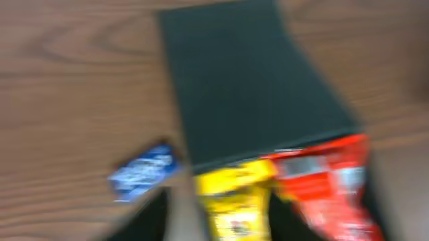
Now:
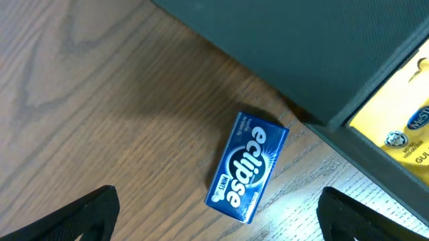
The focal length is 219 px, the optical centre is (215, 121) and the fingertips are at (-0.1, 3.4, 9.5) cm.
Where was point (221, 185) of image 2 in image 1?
[124, 173]
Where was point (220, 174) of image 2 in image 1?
[128, 167]
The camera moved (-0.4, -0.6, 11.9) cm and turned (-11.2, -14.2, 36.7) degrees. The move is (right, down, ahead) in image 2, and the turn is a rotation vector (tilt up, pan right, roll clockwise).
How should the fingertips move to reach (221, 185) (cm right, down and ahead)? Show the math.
In image 1: (124, 173)
Lens distortion: small
With the camera's turn undone = (124, 173) rotated by (11.2, 14.2, -36.7) degrees = (213, 154)
Parallax in y = 154 − 185 = -31 px
Pixels from centre = 154 − 121 = 33 px
Depth = (focal length × move down − pixels from centre × move ahead) / parallax = (219 × (-0.6) − 33 × 11.9) / (-31) = (-131.4 − 392.7) / (-31) = -524.1 / (-31) = 16.9 cm
Right of the camera = (x − centre x) × depth / focal length = (221 − 215) × 16.9 / 219 = 0.5 cm
Down from the camera = (y − centre y) × depth / focal length = (185 − 121) × 16.9 / 219 = 4.9 cm
Offset = (right, down, depth) − fingertips = (0.5, 4.9, 16.9) − (-0.1, 3.4, 9.5) = (0.6, 1.5, 7.4) cm
Between the fingers? no
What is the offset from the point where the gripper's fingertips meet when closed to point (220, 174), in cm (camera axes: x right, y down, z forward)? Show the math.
In image 1: (128, 167)
Lens distortion: small
With the camera's turn undone = (128, 167) rotated by (11.2, 14.2, -36.7) degrees = (213, 148)
Parallax in y = 148 − 174 = -26 px
Pixels from centre = 148 − 121 = 27 px
Depth = (focal length × move down − pixels from centre × move ahead) / parallax = (219 × (-0.6) − 27 × 11.9) / (-26) = (-131.4 − 321.3) / (-26) = -452.7 / (-26) = 17.4 cm
Right of the camera = (x − centre x) × depth / focal length = (220 − 215) × 17.4 / 219 = 0.4 cm
Down from the camera = (y − centre y) × depth / focal length = (174 − 121) × 17.4 / 219 = 4.2 cm
Offset = (right, down, depth) − fingertips = (0.4, 4.2, 17.4) − (-0.1, 3.4, 9.5) = (0.5, 0.8, 7.9) cm
Between the fingers? no
